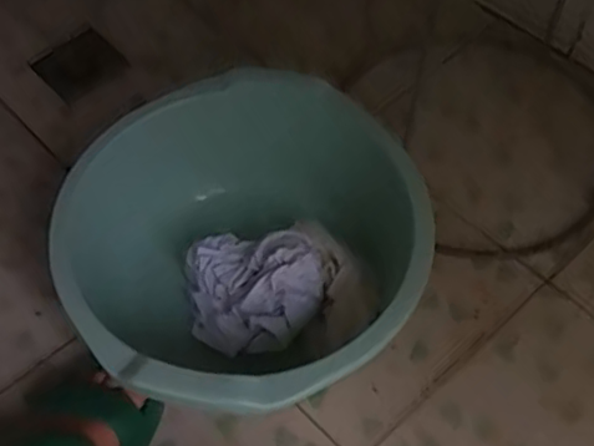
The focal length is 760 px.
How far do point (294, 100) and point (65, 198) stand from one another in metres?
0.273

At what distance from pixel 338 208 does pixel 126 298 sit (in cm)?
26.3

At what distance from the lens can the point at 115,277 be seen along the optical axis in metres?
0.803

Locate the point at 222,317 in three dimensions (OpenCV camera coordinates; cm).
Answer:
(-7.9, 10.0, 79.6)

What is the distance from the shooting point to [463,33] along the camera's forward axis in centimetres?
106.4

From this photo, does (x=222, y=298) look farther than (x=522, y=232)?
No

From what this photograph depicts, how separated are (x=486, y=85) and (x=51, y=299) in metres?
0.636

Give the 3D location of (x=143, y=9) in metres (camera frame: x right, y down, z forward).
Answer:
(-0.233, -0.324, 1.140)

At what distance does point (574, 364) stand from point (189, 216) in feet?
1.438

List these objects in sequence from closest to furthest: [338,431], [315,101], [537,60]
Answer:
[338,431]
[315,101]
[537,60]

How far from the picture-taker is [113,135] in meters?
0.791

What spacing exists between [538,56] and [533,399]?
49.7 cm

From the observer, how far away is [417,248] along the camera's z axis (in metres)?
0.715

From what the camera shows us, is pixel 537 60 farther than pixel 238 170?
Yes

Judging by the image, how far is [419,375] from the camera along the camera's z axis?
0.799 meters

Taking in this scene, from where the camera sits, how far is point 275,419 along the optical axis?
0.756 meters

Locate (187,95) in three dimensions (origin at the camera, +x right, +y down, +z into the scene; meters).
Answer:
(-0.120, -0.139, 0.821)

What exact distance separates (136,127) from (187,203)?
10.5cm

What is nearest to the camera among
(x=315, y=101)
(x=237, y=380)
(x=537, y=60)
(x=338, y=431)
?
(x=237, y=380)

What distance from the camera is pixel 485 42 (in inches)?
41.81

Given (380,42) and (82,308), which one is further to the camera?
(380,42)

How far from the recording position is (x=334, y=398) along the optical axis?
77.2 centimetres

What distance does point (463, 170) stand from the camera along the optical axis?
37.78 inches
